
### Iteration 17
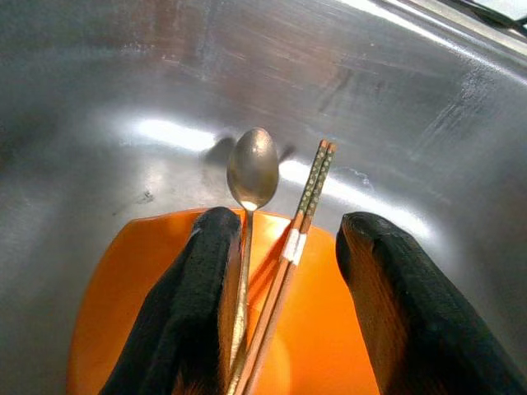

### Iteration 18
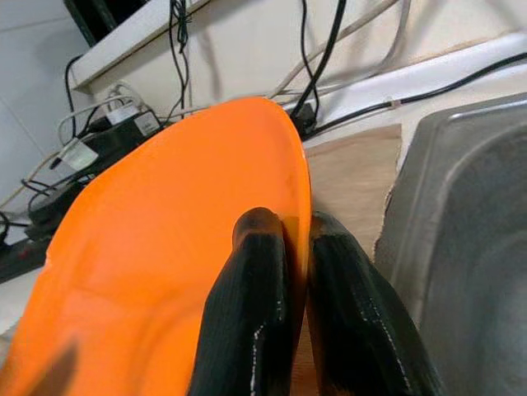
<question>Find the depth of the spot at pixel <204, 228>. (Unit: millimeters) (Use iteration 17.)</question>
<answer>Roughly 83 mm.</answer>
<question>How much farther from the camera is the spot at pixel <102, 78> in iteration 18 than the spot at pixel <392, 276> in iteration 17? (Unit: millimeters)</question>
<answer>590 mm.</answer>
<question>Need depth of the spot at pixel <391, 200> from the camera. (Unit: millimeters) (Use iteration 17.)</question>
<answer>Roughly 360 mm.</answer>
